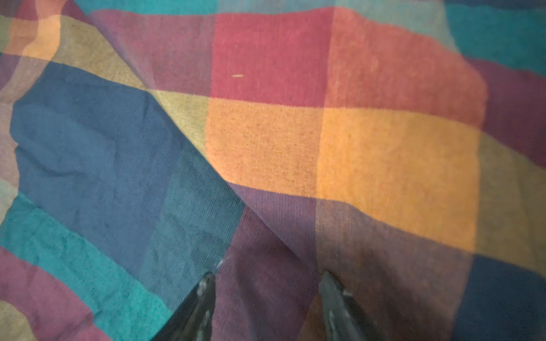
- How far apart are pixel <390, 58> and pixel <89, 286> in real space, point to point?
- About 21.3 centimeters
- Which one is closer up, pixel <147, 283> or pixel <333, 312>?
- Pixel <333, 312>
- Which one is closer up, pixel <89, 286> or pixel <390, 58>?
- Pixel <390, 58>
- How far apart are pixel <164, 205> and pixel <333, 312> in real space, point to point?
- About 10.3 centimeters
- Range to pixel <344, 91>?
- About 8.5 centimeters
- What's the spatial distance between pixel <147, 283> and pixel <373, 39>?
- About 17.1 centimeters
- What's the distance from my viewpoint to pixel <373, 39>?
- About 8.3 centimeters
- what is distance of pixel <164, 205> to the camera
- About 11.7 centimeters
